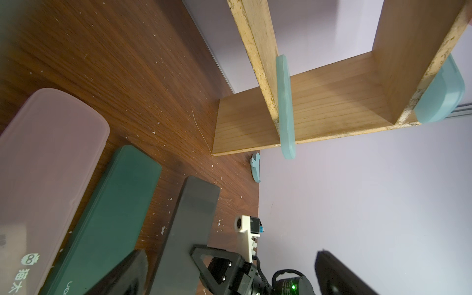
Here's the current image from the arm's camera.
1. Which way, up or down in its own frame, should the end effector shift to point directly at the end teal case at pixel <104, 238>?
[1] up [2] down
[2] down
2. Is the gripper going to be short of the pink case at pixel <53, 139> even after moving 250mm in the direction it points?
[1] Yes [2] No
[2] No
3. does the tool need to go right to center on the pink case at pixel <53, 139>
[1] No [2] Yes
[1] No
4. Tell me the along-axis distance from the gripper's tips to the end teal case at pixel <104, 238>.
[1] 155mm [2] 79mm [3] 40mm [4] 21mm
[2] 79mm
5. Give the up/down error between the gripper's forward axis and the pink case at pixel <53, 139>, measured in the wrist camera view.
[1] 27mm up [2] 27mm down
[1] 27mm up
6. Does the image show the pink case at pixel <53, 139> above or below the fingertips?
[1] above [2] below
[1] above
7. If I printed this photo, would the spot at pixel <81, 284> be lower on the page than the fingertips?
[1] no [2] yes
[2] yes
